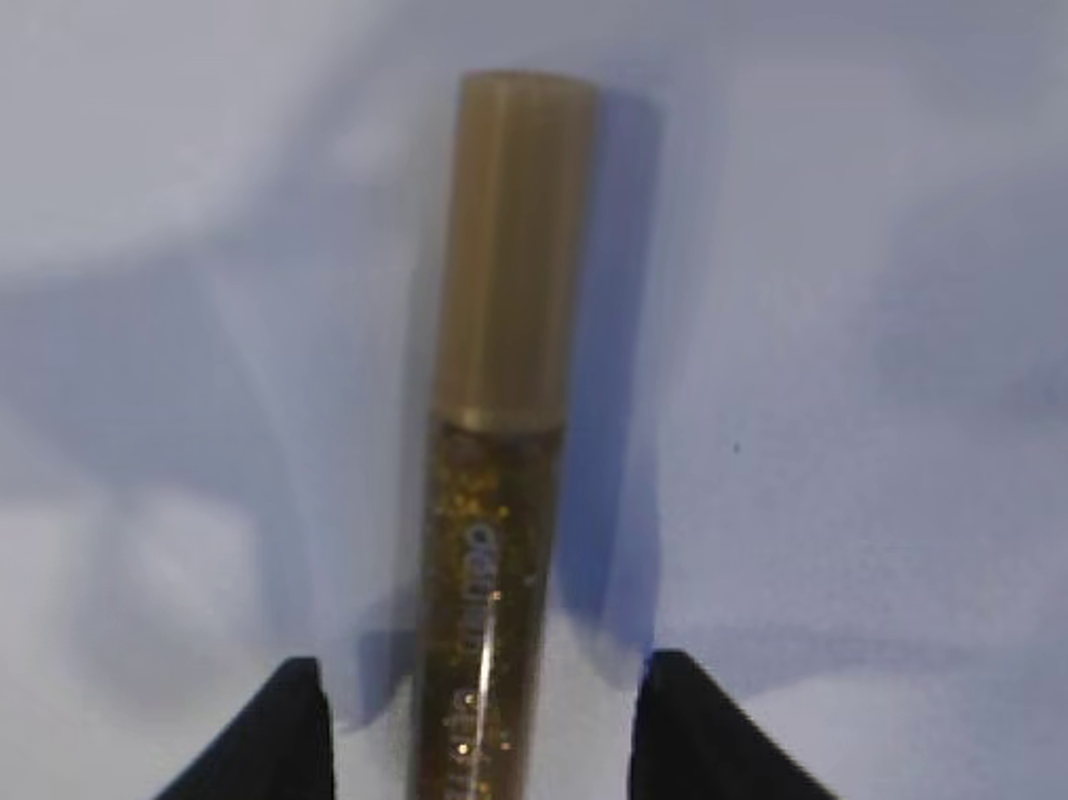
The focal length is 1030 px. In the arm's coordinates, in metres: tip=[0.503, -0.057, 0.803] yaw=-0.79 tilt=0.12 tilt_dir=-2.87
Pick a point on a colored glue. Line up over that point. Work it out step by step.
Colored glue: at (494, 530)
Where the gripper would land: (477, 682)
Error right in the image: about 0.001 m
Error up in the image: about 0.023 m
Image right, in the arm's axes = (cos(yaw), sin(yaw)) = (cos(-0.79), sin(-0.79)) = (0.704, -0.710)
Image up, in the arm's axes = (-sin(yaw), cos(yaw)) = (0.710, 0.704)
Move = error right * image right + error up * image up = 0.001 * (0.704, -0.710) + 0.023 * (0.710, 0.704) = (0.017, 0.015) m
Goal = tip + move = (0.503, -0.057) + (0.017, 0.015) = (0.520, -0.042) m
Distance to move = sqrt(0.017^2 + 0.015^2) = 0.023 m
Lined up before moving (within 0.02 m)? 0.023 >= 0.02, so no
